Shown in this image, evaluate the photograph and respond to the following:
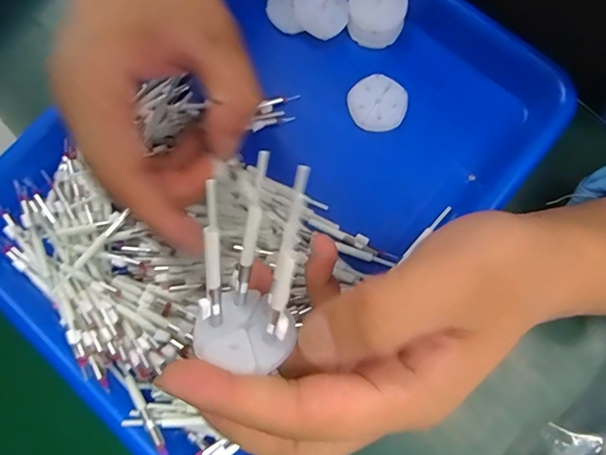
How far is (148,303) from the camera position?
241 millimetres

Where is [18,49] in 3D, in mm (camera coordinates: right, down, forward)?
(-224, -140, 346)

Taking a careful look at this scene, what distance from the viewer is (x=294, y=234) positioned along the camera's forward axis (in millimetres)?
271

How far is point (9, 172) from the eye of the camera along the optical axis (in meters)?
0.270

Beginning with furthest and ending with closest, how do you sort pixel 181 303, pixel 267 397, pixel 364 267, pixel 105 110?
pixel 364 267, pixel 181 303, pixel 105 110, pixel 267 397

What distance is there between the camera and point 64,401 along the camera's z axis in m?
0.759

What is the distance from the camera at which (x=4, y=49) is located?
1.113ft

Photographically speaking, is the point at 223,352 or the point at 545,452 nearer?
the point at 223,352

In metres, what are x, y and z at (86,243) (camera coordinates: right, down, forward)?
(-0.133, 0.010, 0.268)

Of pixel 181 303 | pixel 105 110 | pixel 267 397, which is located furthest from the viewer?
pixel 181 303

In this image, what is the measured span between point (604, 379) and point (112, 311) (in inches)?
11.25

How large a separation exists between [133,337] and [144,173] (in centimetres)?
10.3

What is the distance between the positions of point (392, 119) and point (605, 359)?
193 mm

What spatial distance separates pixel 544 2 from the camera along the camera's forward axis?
0.921 ft

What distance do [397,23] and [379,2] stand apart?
1.8 centimetres

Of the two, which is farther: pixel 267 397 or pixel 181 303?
pixel 181 303

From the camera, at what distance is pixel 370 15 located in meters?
0.298

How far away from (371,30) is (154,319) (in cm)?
23.3

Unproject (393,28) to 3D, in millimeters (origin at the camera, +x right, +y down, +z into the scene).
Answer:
(61, -135, 297)

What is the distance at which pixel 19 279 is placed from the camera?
0.269 metres

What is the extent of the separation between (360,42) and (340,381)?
0.786ft

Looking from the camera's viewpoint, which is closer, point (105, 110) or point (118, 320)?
point (105, 110)

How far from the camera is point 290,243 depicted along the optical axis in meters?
0.270
